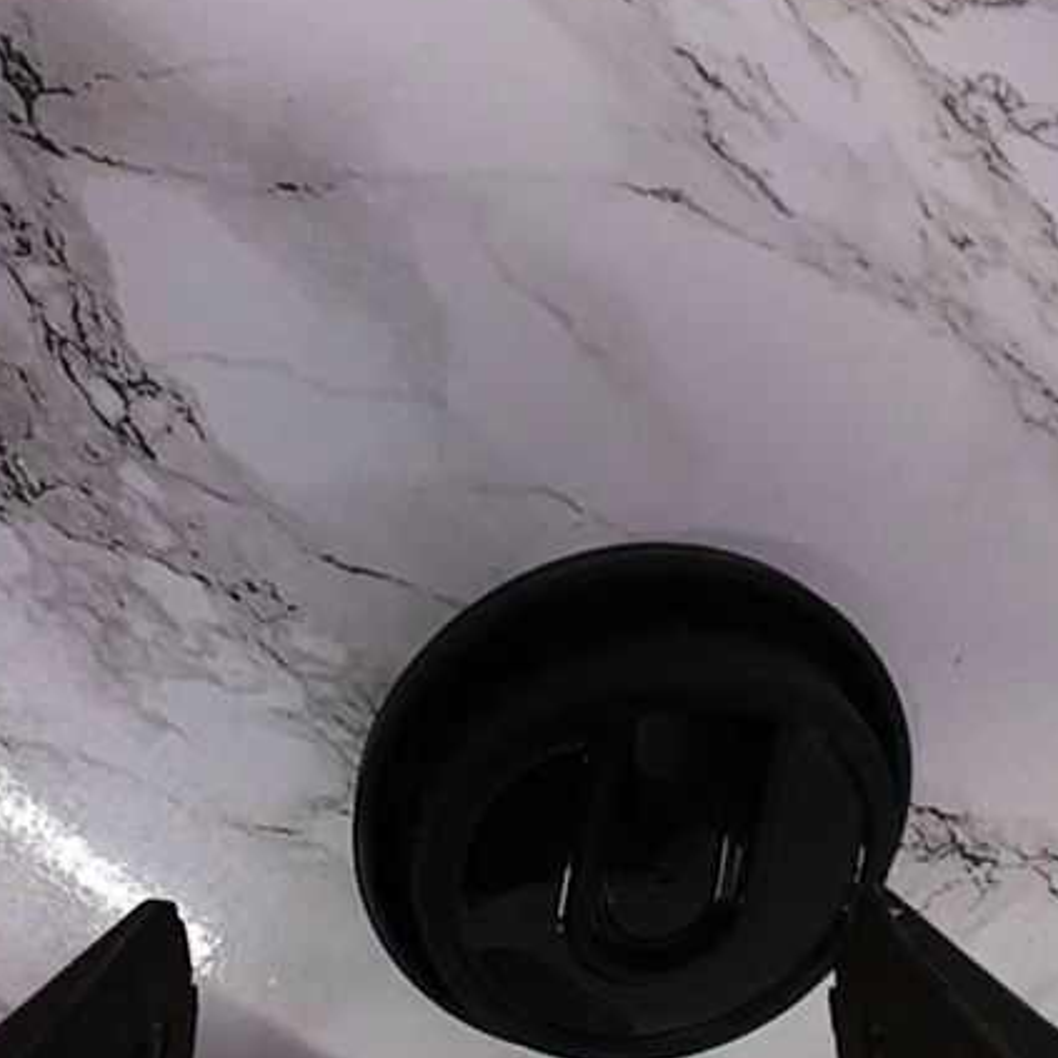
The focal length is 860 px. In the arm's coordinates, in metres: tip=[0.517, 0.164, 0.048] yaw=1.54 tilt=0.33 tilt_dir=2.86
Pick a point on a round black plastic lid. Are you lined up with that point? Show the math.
Round black plastic lid: at (636, 774)
Going straight down, the gripper lands at: (504, 882)
Error right in the picture ≈ 0.016 m
Error up in the picture ≈ 0.017 m
Picture right, in the arm's axes = (cos(yaw), sin(yaw)) = (cos(1.54), sin(1.54)) = (0.031, 1.000)
Picture up, in the arm's axes = (-sin(yaw), cos(yaw)) = (-1.000, 0.031)
Move = error right · picture right + error up · picture up = 0.016 · (0.031, 1.000) + 0.017 · (-1.000, 0.031) = (-0.017, 0.017) m
Target = tip + move = (0.517, 0.164) + (-0.017, 0.017) = (0.500, 0.181) m
Distance to move = √((-0.017)² + 0.017²) = 0.024 m
Lined up (within 0.02 m)? 0.024 ≥ 0.02, so no
